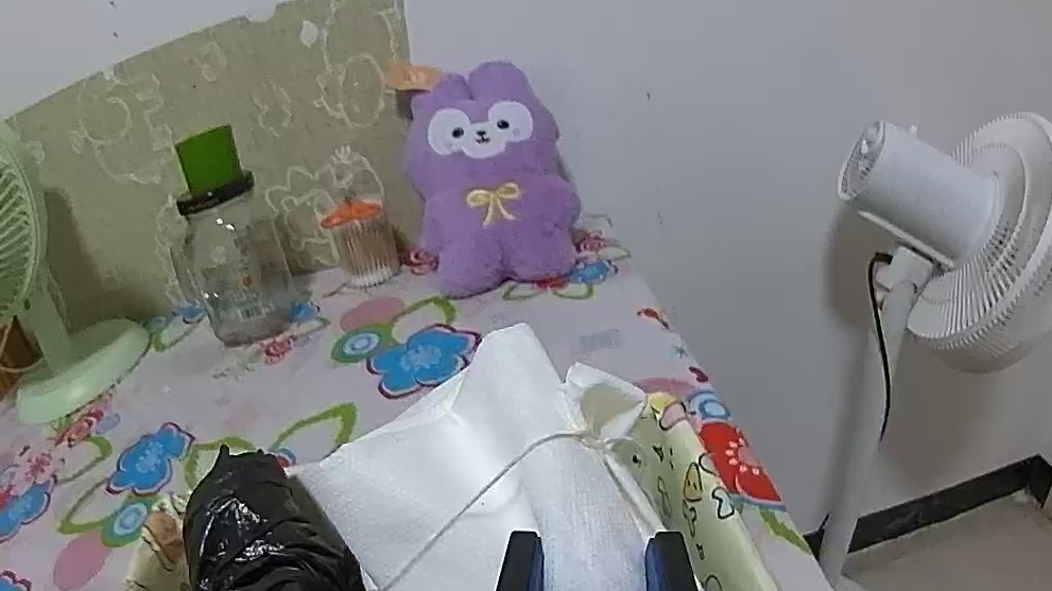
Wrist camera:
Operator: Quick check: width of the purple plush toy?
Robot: around 12.4 cm
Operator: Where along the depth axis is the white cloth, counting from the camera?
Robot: around 13.5 cm
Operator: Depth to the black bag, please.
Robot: around 14.3 cm
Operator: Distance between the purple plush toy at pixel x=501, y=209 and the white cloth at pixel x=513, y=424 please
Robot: around 41.2 cm
